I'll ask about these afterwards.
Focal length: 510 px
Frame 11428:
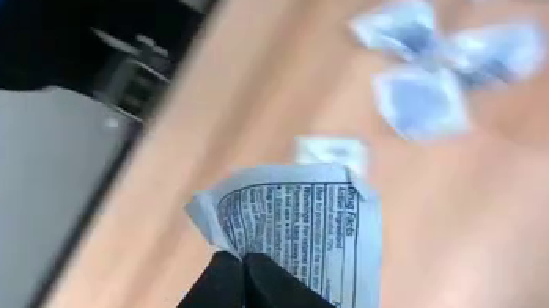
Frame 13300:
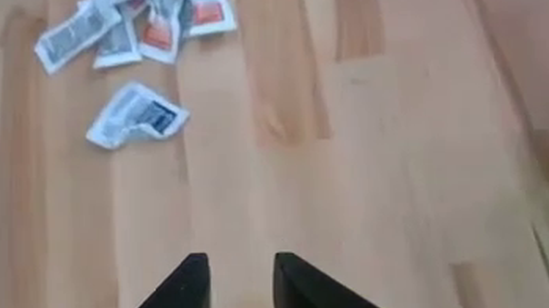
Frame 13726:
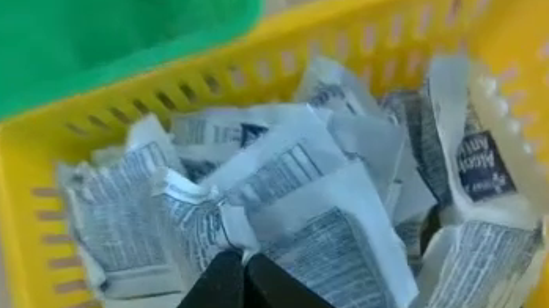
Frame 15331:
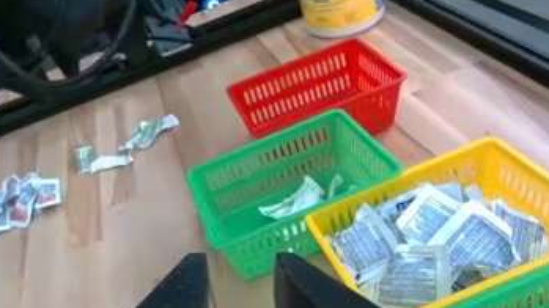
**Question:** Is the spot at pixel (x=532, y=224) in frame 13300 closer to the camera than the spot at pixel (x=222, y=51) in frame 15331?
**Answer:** yes

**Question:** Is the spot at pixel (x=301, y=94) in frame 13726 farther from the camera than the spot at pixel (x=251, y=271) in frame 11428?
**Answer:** yes

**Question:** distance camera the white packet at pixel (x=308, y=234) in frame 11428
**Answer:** 11.9 centimetres

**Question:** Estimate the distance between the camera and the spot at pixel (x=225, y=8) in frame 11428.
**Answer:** 44.7 centimetres

